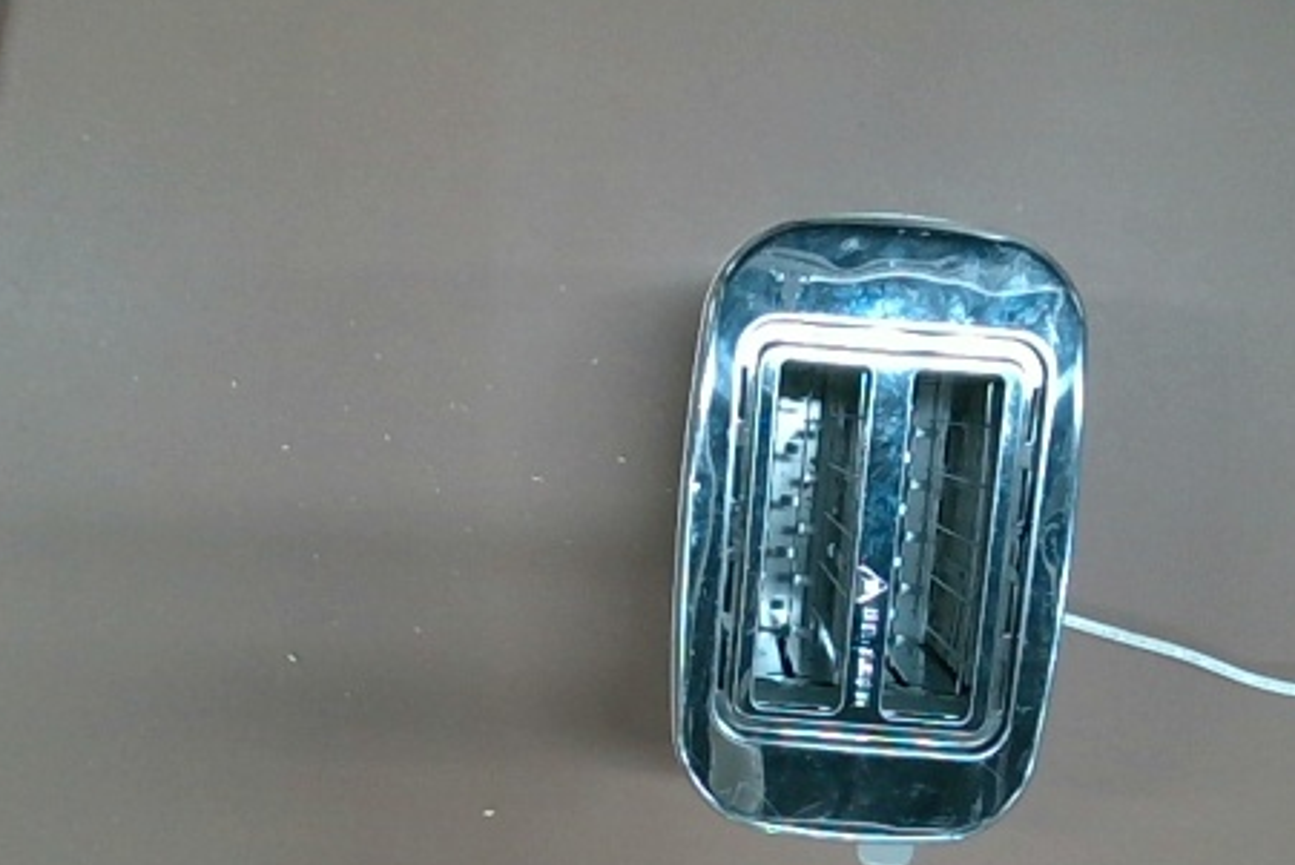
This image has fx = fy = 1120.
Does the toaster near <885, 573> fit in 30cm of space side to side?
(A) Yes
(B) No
(A) Yes
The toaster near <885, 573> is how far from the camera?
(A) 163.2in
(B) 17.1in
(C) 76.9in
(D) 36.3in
(B) 17.1in
